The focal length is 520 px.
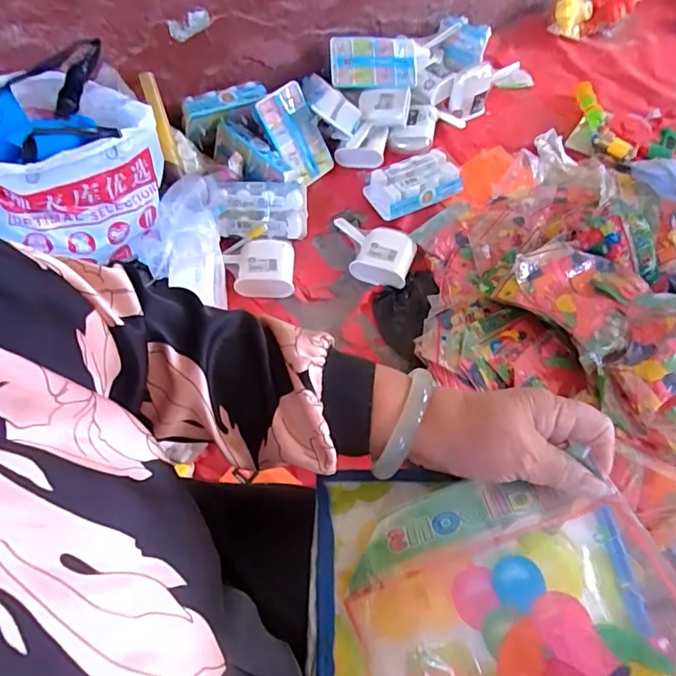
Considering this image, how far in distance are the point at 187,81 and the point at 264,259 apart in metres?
0.42

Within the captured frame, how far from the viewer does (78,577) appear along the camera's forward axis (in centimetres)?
18.2

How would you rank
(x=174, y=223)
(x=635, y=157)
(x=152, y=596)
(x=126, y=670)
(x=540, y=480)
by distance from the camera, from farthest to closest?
(x=635, y=157), (x=174, y=223), (x=540, y=480), (x=152, y=596), (x=126, y=670)

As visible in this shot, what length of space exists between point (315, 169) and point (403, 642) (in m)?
0.94

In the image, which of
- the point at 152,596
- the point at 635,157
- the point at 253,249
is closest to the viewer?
the point at 152,596

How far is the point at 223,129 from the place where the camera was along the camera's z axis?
105.6 centimetres

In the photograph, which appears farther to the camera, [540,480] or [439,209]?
[439,209]

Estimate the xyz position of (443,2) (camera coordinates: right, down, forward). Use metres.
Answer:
(0.250, -0.792, 1.227)

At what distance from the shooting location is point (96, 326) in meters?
0.27

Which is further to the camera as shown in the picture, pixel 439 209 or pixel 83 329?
pixel 439 209

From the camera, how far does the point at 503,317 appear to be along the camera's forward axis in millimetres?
911

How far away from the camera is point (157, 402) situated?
31.1 centimetres

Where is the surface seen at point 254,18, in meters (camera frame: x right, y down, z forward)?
(-0.160, -0.615, 1.000)

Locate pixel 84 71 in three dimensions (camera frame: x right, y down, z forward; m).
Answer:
(-0.382, -0.401, 0.782)

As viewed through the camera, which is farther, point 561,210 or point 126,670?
point 561,210

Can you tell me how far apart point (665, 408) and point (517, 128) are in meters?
0.76

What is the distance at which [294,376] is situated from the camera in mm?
304

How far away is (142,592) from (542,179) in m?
1.11

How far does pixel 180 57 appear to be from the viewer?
39.09 inches

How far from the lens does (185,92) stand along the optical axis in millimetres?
1077

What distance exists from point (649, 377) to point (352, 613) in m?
0.65

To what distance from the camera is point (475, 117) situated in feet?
3.99

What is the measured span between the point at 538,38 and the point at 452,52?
0.34 meters
